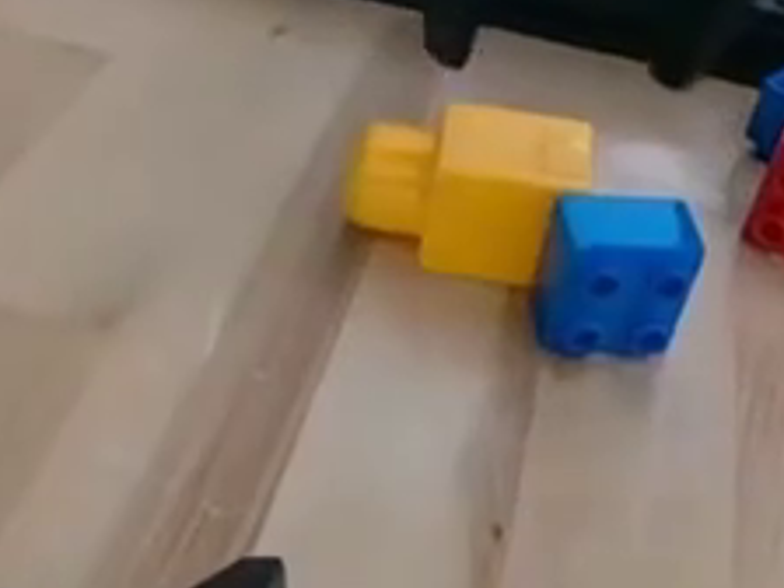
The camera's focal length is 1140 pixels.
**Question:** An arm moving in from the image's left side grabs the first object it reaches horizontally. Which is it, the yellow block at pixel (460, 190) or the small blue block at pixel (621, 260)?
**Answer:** the yellow block

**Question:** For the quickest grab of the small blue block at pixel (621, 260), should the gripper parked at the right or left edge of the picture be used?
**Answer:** right

